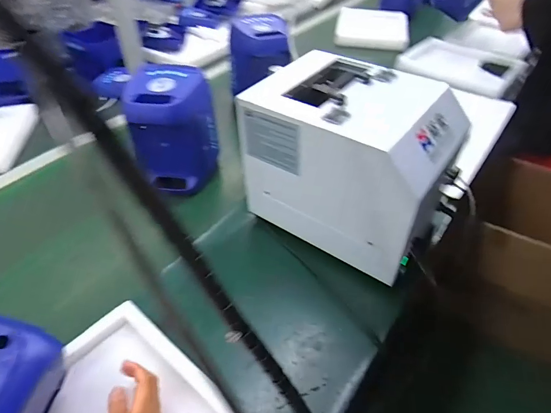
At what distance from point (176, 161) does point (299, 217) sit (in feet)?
1.041

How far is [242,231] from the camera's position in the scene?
78.3 cm

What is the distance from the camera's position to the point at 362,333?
0.598 metres

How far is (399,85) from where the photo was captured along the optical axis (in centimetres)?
64.0

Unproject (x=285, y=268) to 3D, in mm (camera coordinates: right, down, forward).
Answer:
(19, 121, 726)

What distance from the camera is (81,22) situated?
5.066 ft

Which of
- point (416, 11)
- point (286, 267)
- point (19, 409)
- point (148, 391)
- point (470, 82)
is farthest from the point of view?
point (416, 11)

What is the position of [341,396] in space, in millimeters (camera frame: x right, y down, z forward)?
(95, 274, 535)

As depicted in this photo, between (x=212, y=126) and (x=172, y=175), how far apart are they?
0.148 m

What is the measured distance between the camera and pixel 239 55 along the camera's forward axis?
3.489ft

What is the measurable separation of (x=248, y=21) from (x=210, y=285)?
0.956 m

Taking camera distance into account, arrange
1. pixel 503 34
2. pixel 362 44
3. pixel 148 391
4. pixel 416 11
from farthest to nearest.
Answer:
pixel 416 11
pixel 362 44
pixel 503 34
pixel 148 391

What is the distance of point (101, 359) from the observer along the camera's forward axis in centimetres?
55.1

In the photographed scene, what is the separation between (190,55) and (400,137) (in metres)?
1.142

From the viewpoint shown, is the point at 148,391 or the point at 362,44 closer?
the point at 148,391

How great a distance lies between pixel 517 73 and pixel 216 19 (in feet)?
4.228

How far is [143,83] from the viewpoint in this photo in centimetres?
76.9

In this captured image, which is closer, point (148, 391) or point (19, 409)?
point (19, 409)

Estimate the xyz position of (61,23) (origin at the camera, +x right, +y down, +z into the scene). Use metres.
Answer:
(-0.851, -0.729, 1.474)

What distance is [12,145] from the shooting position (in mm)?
1088

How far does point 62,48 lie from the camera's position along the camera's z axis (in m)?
1.271

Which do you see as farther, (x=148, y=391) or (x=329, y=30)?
(x=329, y=30)

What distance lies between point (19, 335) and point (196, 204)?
519mm
